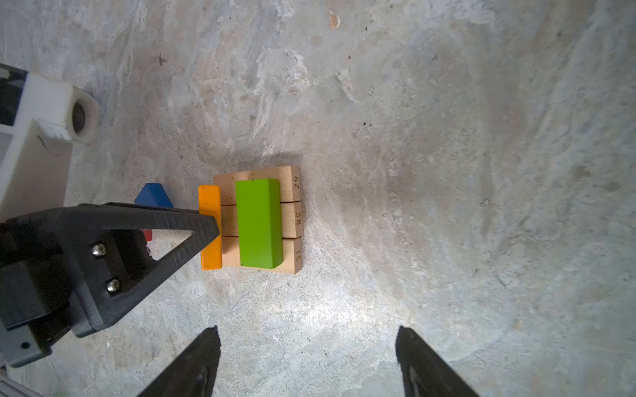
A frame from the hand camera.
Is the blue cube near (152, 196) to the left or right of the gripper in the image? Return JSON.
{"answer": "left"}
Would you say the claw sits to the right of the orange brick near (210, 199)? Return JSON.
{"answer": true}
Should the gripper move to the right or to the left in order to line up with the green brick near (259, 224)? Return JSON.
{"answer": "left"}
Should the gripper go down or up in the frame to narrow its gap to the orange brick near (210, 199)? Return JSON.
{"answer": "up"}
